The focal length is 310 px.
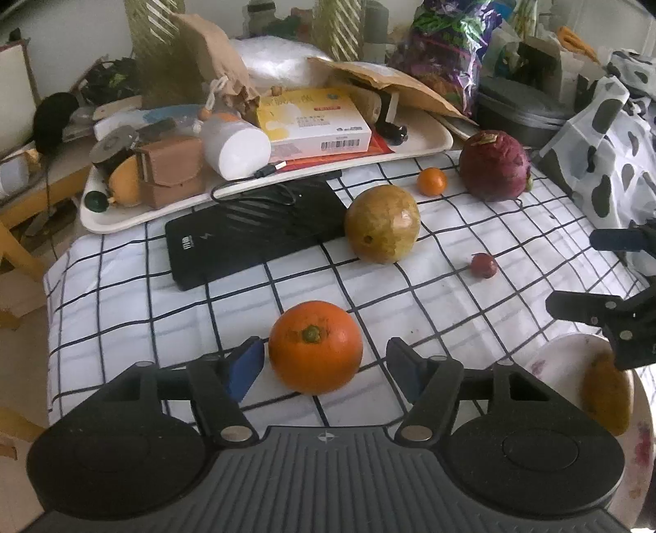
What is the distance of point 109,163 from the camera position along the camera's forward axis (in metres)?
0.231

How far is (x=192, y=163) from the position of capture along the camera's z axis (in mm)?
226

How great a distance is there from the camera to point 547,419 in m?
0.054

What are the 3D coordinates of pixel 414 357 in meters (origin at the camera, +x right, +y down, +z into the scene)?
(0.034, 0.033, 0.111)

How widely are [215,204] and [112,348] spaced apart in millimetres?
144

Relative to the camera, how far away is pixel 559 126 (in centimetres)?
31.0

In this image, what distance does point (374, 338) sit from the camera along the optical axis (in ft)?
0.637

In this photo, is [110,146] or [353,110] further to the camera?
[353,110]

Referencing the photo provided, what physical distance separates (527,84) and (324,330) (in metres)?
0.631

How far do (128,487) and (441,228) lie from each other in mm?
270

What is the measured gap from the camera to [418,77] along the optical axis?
338 mm

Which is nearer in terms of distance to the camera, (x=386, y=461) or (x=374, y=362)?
(x=386, y=461)

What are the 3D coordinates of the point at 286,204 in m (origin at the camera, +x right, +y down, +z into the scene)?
(-0.032, -0.056, 0.244)

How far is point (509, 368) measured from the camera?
0.273ft

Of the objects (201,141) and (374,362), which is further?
(201,141)

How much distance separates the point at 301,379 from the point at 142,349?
0.378ft

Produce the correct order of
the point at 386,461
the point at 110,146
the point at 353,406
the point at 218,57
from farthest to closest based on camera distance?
1. the point at 110,146
2. the point at 218,57
3. the point at 353,406
4. the point at 386,461

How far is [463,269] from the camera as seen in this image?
9.13 inches

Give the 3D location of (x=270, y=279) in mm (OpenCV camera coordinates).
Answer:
(-39, 5, 215)

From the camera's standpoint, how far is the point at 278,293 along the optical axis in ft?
0.687

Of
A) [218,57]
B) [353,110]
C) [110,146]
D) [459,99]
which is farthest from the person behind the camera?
[459,99]

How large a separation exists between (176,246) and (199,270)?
30 millimetres

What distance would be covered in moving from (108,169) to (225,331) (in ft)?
0.696
